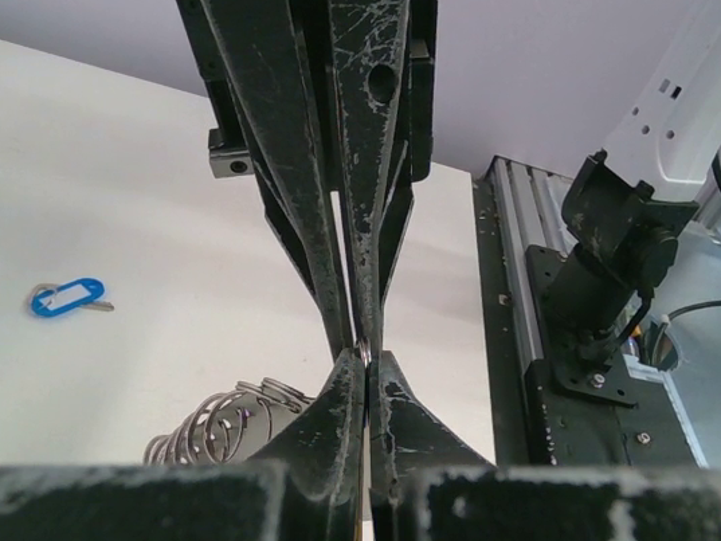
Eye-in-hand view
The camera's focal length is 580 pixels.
Given 800 mm, is pixel x=626, y=392 nearer the camera than that? yep
Which is the far one, pixel x=144, y=200 or pixel x=207, y=4? pixel x=144, y=200
Which is closer: pixel x=625, y=104, pixel x=680, y=290? pixel x=680, y=290
Distance of pixel x=336, y=300 from the lens? 153 mm
need distance pixel x=626, y=392 to pixel x=144, y=200 431 mm
How far back from the lens is pixel x=38, y=101? 599 mm
If I drew a straight line from pixel x=38, y=101 to pixel x=680, y=290, how long would it be? 698 mm
Find the distance between pixel x=336, y=300 and pixel x=207, y=4. 76 mm
